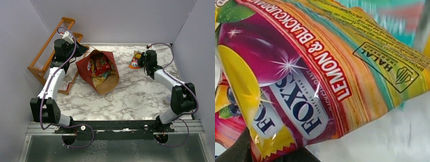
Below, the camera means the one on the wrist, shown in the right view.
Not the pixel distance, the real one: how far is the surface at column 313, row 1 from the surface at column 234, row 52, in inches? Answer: approx. 2in
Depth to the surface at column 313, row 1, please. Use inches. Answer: approx. 5in
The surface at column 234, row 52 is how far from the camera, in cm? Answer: approx. 11cm
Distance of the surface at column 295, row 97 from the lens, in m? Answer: approx. 0.10m
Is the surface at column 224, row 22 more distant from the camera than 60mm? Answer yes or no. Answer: yes
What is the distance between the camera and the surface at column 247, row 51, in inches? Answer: approx. 4in
